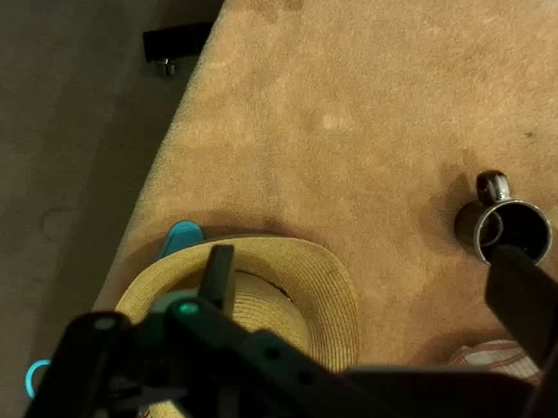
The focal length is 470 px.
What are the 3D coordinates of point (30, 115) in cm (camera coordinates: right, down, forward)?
(-72.4, -27.4, 136.5)

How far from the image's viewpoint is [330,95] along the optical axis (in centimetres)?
53.8

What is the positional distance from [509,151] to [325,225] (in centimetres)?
22.2

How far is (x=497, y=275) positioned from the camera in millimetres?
155

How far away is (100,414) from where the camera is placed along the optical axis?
0.273 ft

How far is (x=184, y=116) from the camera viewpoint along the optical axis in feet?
1.797

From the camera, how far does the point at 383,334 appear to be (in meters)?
0.569

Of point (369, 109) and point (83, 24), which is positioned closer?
point (369, 109)

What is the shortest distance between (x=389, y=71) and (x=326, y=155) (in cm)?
11.6

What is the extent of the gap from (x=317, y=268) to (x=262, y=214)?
0.296 feet

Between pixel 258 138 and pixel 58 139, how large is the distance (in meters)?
1.039

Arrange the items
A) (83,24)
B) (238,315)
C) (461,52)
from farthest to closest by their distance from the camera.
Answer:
(83,24), (461,52), (238,315)

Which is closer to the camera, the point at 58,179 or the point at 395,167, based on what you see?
the point at 395,167

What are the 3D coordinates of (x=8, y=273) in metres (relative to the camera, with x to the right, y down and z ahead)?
(-0.828, 0.197, 1.426)

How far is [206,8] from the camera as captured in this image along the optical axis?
1.311 meters

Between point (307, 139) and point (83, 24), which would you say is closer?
point (307, 139)

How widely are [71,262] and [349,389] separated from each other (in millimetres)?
1483

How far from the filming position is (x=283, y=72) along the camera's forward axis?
0.537 metres

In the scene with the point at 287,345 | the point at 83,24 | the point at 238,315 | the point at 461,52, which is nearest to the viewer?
the point at 287,345

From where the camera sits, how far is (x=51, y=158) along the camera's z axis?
1378mm

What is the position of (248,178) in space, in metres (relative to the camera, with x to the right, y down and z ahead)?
(-0.036, -0.035, 0.553)

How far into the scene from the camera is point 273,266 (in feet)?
1.811

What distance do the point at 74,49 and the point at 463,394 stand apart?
147.6cm
